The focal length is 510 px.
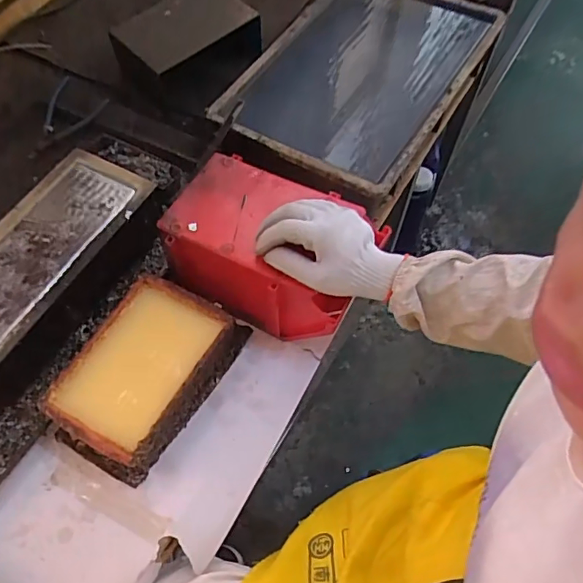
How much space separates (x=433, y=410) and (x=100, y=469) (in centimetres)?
108.8

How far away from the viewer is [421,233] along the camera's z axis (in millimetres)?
1777

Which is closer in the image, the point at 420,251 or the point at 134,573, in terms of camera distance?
the point at 134,573

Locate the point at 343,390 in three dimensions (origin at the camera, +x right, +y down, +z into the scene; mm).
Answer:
(148, 290, 1450)

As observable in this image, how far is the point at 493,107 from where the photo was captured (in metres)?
2.10

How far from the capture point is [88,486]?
0.53 meters

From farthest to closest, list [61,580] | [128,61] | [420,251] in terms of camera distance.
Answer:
[420,251]
[128,61]
[61,580]

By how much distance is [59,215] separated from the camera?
630mm

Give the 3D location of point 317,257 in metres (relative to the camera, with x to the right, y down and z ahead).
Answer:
(0.026, -0.032, 0.525)

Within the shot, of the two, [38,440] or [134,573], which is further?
[38,440]

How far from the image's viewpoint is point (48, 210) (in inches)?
25.01

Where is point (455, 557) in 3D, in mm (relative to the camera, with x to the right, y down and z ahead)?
(142, 232, 429)

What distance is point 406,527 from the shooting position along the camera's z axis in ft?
1.64

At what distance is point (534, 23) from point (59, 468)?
2421 millimetres

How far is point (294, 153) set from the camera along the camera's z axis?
721 millimetres

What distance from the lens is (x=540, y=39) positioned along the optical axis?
2280mm

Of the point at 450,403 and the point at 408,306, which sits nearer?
the point at 408,306

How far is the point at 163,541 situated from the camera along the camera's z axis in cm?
50.5

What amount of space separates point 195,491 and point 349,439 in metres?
0.91

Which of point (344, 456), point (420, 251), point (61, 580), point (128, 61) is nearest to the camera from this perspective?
point (61, 580)

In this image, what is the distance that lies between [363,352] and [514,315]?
1.04 meters

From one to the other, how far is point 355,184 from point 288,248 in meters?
0.21

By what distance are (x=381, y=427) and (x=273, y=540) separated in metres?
0.43
